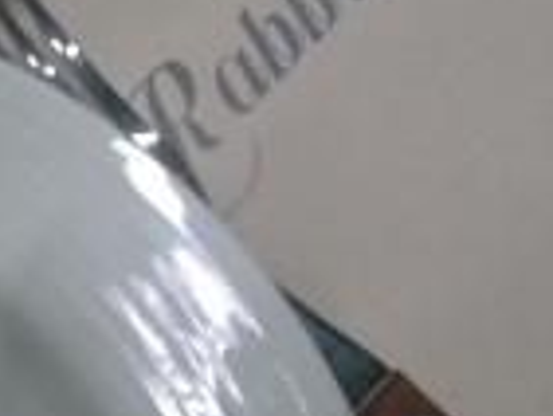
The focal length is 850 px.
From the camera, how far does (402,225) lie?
6.77 inches

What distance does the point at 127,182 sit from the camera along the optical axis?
131 millimetres

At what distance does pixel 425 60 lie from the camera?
0.190 meters

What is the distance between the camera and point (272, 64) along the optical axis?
18.3cm

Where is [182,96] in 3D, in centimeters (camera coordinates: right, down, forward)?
(-2.0, -2.3, 17.6)

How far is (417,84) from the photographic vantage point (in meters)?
0.187

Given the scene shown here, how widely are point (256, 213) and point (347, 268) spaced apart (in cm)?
2.1

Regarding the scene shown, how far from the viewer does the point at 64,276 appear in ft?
0.414

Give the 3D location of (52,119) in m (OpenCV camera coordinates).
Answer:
(-0.035, -0.014, 0.132)

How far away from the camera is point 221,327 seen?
0.410 ft

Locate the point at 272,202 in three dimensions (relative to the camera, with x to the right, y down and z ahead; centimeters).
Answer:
(-0.1, -0.1, 16.9)

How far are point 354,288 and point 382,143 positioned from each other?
1.30 inches

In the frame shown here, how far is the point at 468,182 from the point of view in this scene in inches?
7.04

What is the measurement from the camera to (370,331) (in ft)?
0.528
